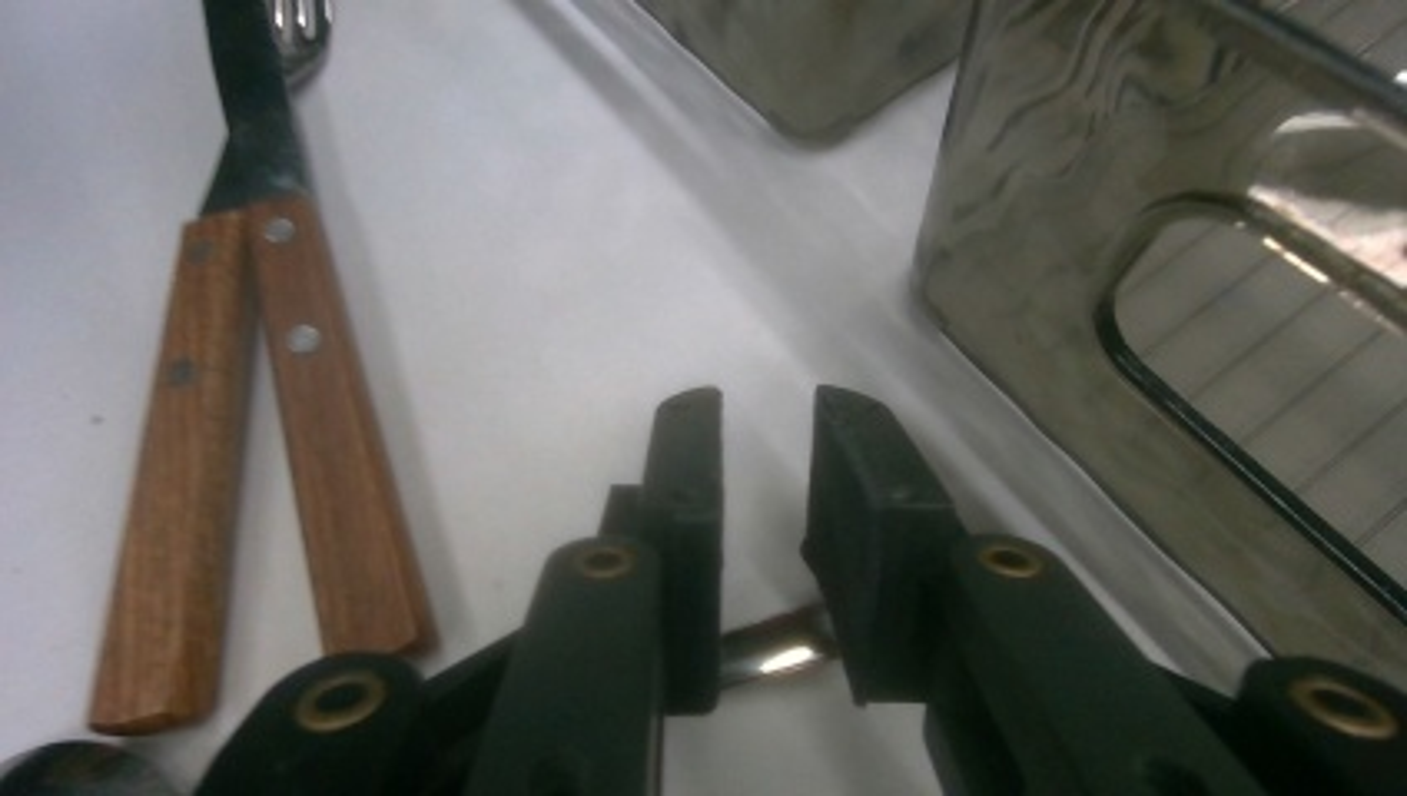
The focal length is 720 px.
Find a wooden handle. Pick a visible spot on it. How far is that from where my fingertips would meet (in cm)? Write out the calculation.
Where the fingertips would meet: pixel (759, 440), depth ≈ 11.2 cm
Wooden handle: pixel (157, 668), depth ≈ 11.3 cm
Forward = object depth - fingertip depth = 11.3 - 11.2 = 0.1 cm
Right of the fingertips ≈ -9.5 cm
Down from the fingertips ≈ 3.6 cm
Distance = √(forward² + right² + down²) = √(0.1² + (-9.5)² + 3.6²) = 10.2 cm
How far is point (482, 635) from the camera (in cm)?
12.1
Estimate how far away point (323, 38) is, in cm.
18.3
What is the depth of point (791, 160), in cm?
15.4
